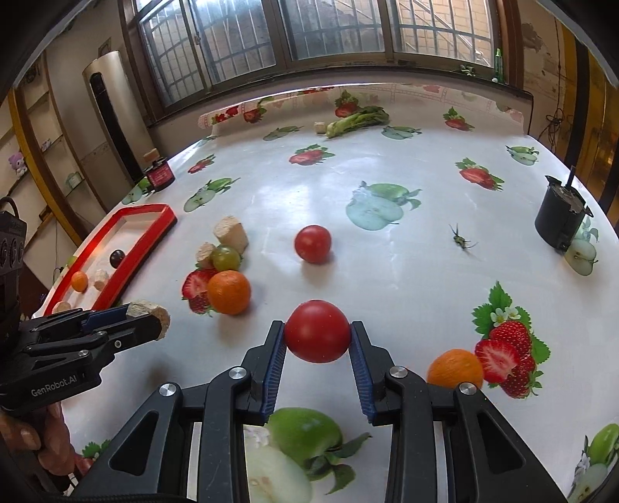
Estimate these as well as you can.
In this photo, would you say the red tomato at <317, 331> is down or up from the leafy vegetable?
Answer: down
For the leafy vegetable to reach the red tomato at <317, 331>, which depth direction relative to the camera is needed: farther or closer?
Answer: closer
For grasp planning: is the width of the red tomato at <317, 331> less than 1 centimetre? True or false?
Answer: false
